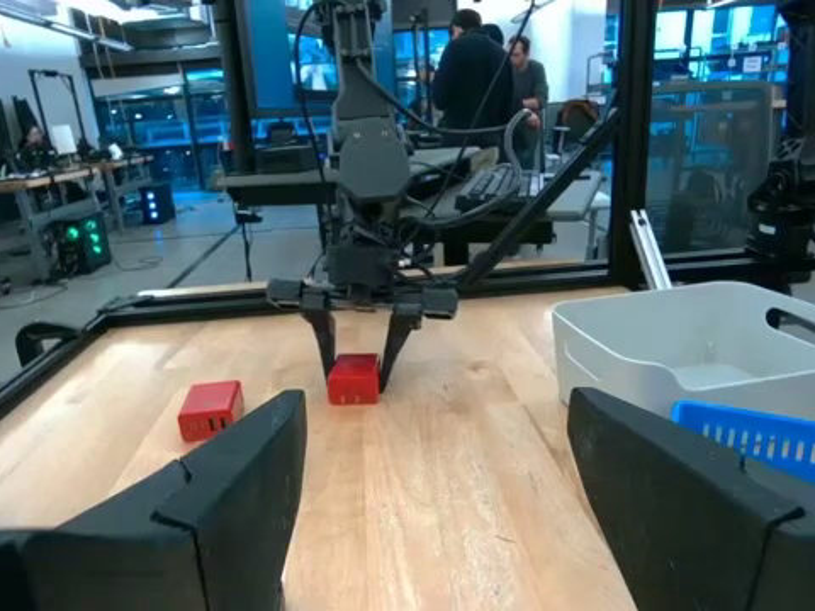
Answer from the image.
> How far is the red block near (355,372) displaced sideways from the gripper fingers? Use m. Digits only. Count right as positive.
-0.039
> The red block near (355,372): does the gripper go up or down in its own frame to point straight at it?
down
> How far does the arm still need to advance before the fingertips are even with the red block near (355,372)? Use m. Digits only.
0.368
